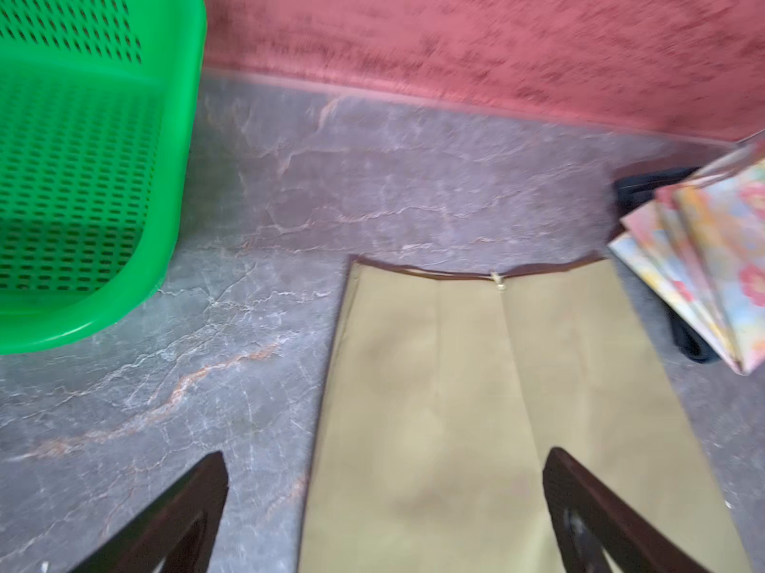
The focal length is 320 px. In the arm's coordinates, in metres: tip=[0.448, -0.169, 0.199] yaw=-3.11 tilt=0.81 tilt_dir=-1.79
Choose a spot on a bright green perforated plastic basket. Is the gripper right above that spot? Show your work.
Bright green perforated plastic basket: at (64, 82)
Going straight down, the gripper lands at: (325, 422)
Gap right in the picture ~ -0.225 m
Gap up in the picture ~ 0.250 m
Picture right, in the arm's axes = (cos(yaw), sin(yaw)) = (cos(-3.11), sin(-3.11)) = (-1.000, -0.032)
Picture up, in the arm's axes = (-sin(yaw), cos(yaw)) = (0.032, -1.000)
Move = gap right * picture right + gap up * picture up = -0.225 * (-1.000, -0.032) + 0.250 * (0.032, -1.000) = (0.233, -0.243) m
New position = tip + move = (0.448, -0.169) + (0.233, -0.243) = (0.681, -0.412) m
Distance to move = sqrt(0.233**2 + (-0.243)**2) = 0.337 m
Lined up (within 0.02 m)? 0.337 >= 0.02, so no
